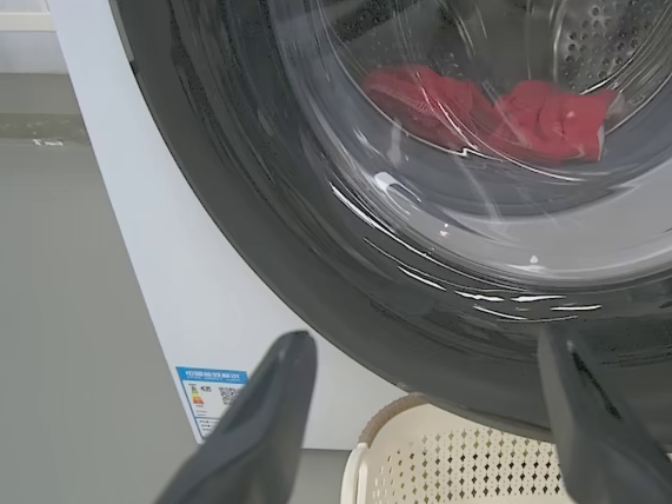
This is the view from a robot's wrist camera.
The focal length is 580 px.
The z-distance from the camera to point (443, 486) is fifty-four centimetres.
The estimated distance from point (183, 426) to point (478, 470) is thirty-one centimetres.
Measured point to point, point (231, 289) and point (465, 159) are twenty-one centimetres apart.
